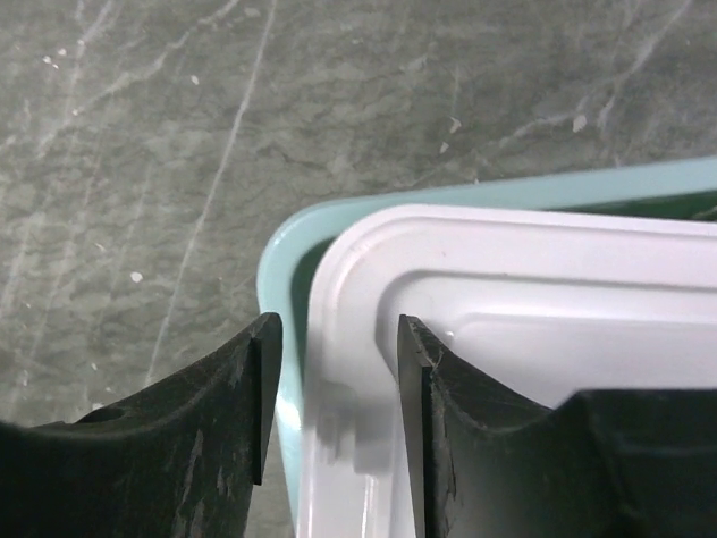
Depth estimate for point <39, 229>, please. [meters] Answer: Approximately 0.317m.
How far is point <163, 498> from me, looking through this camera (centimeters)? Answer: Close to 6.3cm.
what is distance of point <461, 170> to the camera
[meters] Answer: I'd estimate 0.311m.
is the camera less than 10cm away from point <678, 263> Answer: No
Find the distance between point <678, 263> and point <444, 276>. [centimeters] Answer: It's about 7.5cm.
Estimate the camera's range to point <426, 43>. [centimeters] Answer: 30.1cm from the camera.
